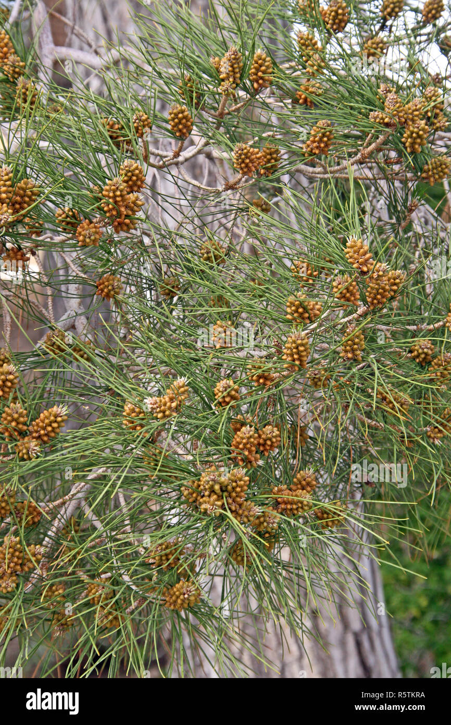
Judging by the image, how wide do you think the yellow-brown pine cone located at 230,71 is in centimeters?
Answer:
2.0
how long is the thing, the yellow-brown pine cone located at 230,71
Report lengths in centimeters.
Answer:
4.0
